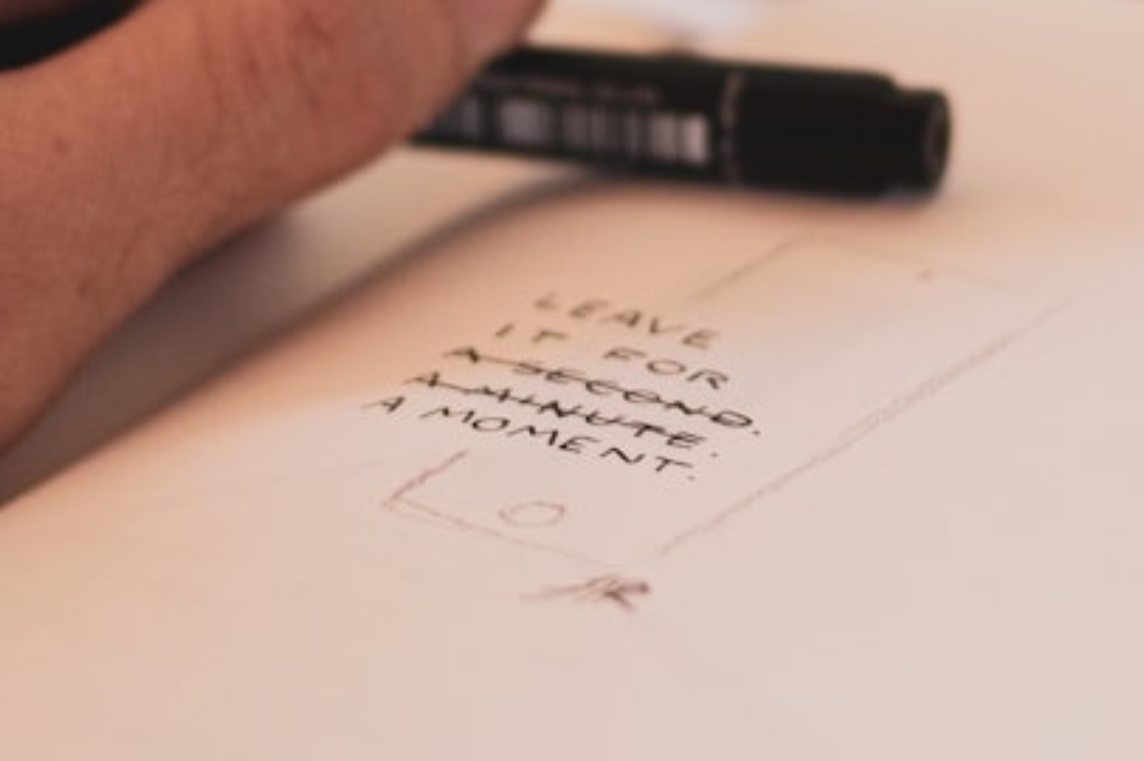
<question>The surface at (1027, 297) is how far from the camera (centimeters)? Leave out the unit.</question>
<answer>41.7</answer>
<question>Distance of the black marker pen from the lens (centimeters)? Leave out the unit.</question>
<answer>44.4</answer>
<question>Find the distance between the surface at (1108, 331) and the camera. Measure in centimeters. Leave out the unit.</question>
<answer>41.0</answer>
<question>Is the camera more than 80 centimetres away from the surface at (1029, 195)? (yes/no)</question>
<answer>No.</answer>
